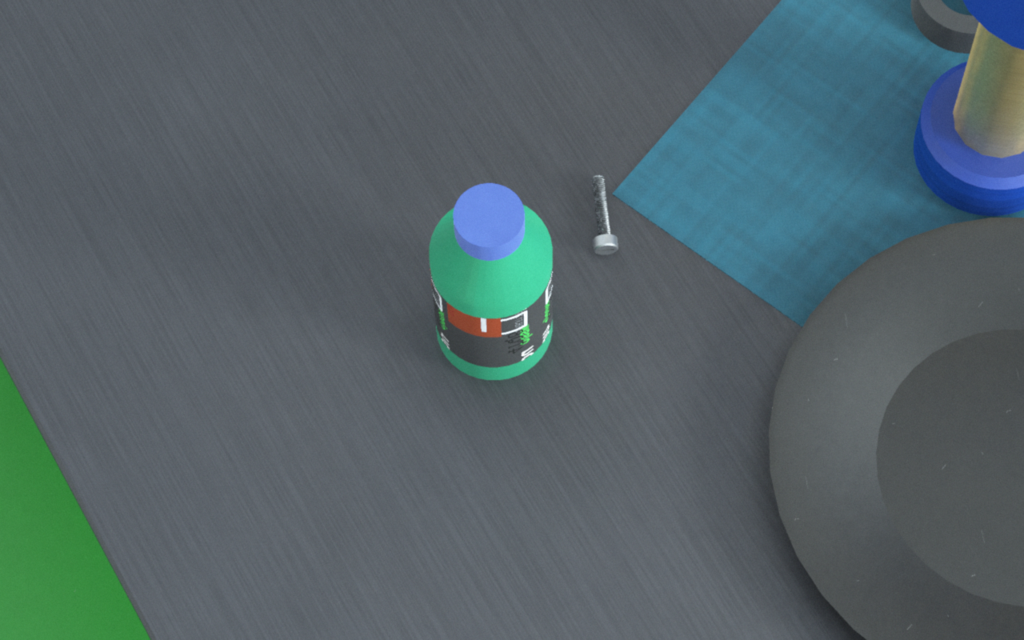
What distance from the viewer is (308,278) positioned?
1.22m

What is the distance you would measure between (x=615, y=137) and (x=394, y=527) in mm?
220

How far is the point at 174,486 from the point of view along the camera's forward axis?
117.8cm

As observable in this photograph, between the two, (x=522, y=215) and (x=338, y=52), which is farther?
(x=338, y=52)

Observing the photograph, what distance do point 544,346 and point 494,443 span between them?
0.164ft

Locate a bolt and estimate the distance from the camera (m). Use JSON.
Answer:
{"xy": [604, 237], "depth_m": 1.213}

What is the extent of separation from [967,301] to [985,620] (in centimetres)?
15.1

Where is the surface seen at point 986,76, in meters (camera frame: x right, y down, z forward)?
(0.207, -0.106, 1.145)

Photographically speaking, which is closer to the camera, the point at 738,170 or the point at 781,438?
the point at 781,438

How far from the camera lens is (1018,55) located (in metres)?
1.12

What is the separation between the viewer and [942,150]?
120.2cm

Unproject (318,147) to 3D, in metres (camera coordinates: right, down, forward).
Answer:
(-0.092, -0.082, 1.247)

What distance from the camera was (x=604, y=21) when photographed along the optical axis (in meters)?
1.27

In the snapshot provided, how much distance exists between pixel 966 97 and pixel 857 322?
0.11 meters

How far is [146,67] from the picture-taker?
4.153ft

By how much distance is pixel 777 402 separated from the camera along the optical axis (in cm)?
116.8

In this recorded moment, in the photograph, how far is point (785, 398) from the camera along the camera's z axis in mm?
1170
